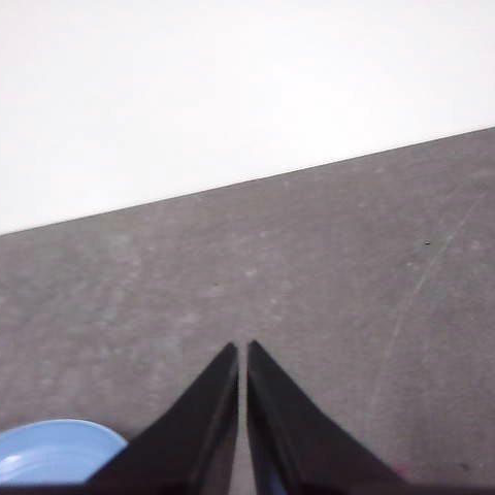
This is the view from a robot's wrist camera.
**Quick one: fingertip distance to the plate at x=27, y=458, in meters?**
0.301

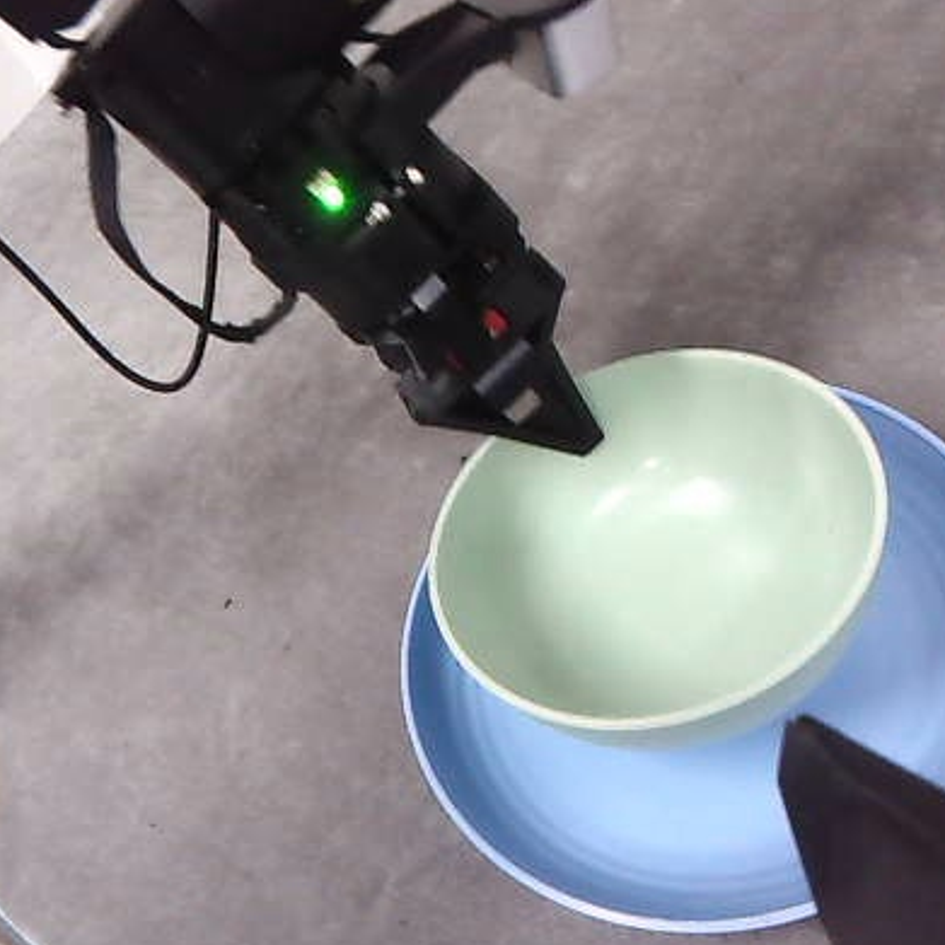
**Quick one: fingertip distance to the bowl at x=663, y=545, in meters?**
0.267

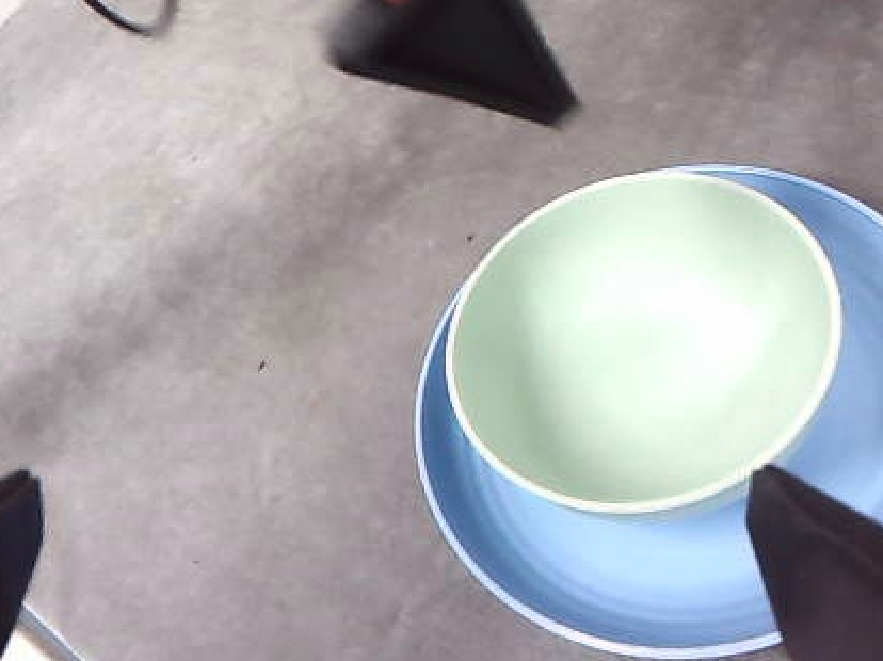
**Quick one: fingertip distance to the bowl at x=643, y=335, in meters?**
0.291

